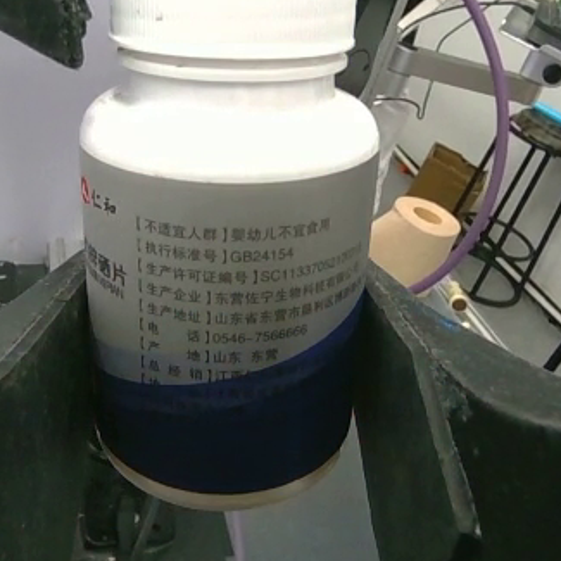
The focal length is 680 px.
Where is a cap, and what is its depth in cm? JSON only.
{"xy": [204, 9], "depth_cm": 9.1}
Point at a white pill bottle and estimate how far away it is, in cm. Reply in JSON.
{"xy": [228, 161], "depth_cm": 9.4}
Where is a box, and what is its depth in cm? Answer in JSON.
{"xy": [442, 178], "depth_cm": 283.7}
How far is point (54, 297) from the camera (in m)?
0.110
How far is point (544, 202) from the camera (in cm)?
263.0
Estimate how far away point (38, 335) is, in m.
0.095
